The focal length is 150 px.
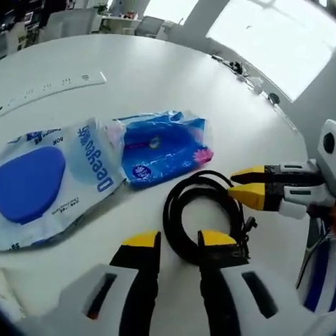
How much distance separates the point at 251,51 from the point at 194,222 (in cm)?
237.6

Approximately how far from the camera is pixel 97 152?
13.1 centimetres

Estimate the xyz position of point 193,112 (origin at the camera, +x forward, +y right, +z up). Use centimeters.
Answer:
(28.2, 5.1, 11.3)

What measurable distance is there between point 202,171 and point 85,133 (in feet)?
0.521

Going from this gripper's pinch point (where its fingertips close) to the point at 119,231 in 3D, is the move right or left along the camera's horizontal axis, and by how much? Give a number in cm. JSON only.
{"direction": "left", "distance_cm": 5.4}

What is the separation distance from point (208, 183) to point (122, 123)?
0.472 ft

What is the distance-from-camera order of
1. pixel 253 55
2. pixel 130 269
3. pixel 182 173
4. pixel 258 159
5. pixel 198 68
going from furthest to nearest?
pixel 253 55, pixel 198 68, pixel 258 159, pixel 182 173, pixel 130 269

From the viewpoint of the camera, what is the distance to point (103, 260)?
106 millimetres

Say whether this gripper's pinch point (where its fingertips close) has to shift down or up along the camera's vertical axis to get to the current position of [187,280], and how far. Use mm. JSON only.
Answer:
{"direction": "down", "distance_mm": 67}

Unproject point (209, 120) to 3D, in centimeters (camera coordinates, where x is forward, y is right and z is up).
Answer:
(28.9, 8.6, 9.9)

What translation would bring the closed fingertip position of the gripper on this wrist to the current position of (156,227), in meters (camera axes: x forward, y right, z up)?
(0.017, -0.019, -0.012)

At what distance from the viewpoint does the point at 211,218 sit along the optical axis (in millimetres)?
169

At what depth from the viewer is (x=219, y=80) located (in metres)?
0.523

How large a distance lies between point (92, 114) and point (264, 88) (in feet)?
7.046

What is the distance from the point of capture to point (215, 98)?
380mm

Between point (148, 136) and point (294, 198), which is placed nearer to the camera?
point (294, 198)

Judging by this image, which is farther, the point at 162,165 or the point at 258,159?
the point at 258,159

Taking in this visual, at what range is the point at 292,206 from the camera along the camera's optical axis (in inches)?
4.04

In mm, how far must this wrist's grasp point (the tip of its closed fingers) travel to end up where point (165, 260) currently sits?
44

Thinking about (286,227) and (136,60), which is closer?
(286,227)

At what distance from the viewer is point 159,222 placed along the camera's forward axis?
146 mm

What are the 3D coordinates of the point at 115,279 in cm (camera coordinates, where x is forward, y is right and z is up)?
(5.0, -2.5, -5.0)

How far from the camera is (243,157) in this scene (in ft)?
0.870

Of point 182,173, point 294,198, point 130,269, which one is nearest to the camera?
point 130,269

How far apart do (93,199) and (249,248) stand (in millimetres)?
204

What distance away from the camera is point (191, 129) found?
0.205m

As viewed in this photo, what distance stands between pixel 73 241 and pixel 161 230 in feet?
0.294
